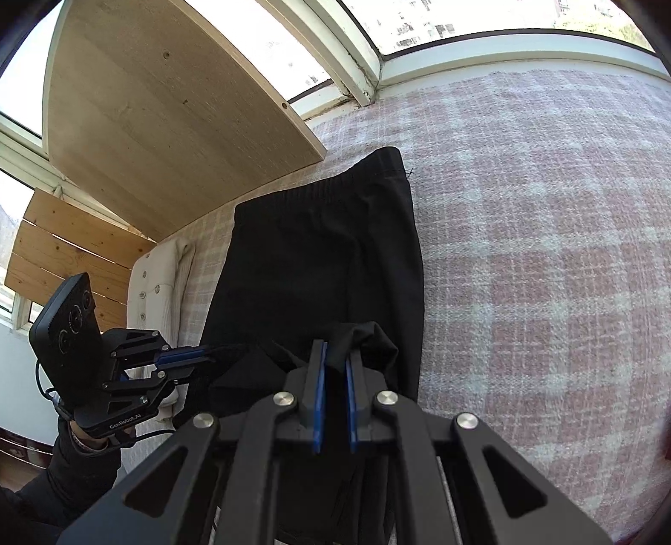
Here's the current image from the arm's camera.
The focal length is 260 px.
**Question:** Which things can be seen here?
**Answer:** Black garment, plaid cover, two grippers, wooden panels, pale cushion, windows, part of a person's arm

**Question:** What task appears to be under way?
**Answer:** A black garment is being handled with two grippers, probably to fold it.

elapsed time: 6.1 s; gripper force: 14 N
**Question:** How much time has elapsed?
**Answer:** The elapsed time is 6.1 s.

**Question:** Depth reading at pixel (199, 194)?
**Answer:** Maybe 0.361 meters.

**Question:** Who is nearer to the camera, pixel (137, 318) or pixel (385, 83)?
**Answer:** Pixel (385, 83) is closer to the camera.

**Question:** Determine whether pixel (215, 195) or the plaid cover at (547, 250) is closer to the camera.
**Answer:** That would be the plaid cover at (547, 250).

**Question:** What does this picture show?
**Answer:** Gripper jaws hold a piece of black clothing on a plaid-covered surface beside windows, while another gripper reaches in from the left.

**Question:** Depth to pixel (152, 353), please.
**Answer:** Roughly 0.199 meters from the viewpoint.

